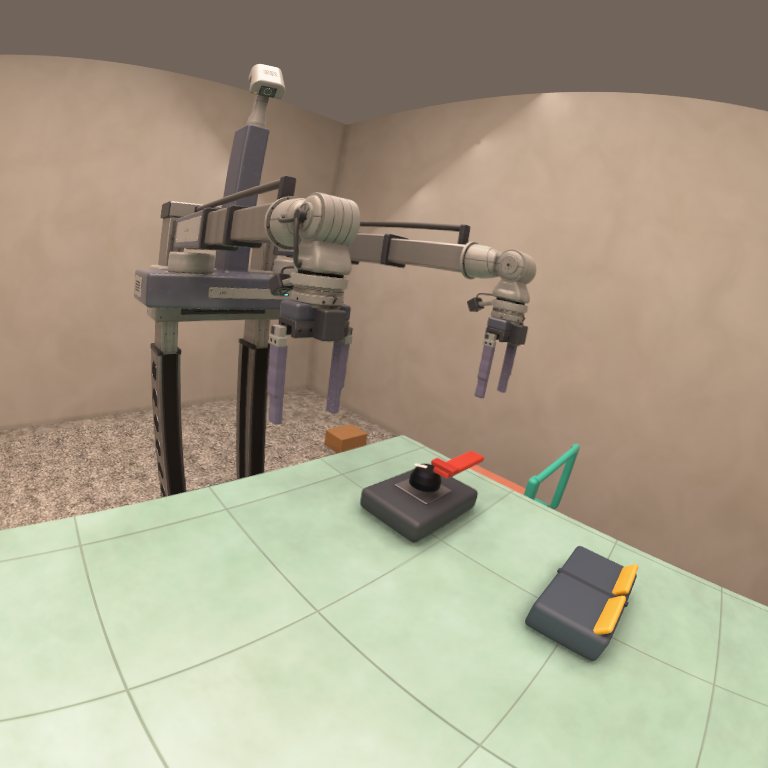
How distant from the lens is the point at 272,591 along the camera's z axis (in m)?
0.527

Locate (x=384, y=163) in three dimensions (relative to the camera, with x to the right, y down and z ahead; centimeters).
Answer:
(0.4, -179.5, 285.1)

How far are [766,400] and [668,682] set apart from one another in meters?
1.748

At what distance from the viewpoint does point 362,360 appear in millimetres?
3255

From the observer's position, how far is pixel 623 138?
1.604 metres

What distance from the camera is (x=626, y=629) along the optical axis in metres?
0.490

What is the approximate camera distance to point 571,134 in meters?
1.812

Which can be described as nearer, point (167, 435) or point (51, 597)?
point (51, 597)

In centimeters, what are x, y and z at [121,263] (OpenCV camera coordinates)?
(-183.2, -84.1, 222.5)

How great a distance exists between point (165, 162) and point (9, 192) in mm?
1156

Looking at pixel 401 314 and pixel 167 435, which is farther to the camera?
pixel 401 314

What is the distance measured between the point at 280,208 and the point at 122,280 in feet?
8.302

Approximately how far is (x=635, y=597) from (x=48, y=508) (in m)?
2.314

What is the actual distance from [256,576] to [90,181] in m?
2.741

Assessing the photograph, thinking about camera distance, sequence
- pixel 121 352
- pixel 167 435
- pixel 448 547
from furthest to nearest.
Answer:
pixel 121 352 → pixel 167 435 → pixel 448 547

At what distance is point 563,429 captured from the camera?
211.9 cm

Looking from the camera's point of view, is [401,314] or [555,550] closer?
[555,550]

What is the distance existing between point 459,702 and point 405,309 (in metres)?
2.675

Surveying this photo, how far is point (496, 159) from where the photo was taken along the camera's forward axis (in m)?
2.188

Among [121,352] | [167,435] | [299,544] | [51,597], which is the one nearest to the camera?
[51,597]

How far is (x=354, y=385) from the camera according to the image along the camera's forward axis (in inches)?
132.15

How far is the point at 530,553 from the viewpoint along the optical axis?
700mm

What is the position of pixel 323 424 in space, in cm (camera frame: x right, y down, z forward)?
(-47.5, 31.8, 304.8)
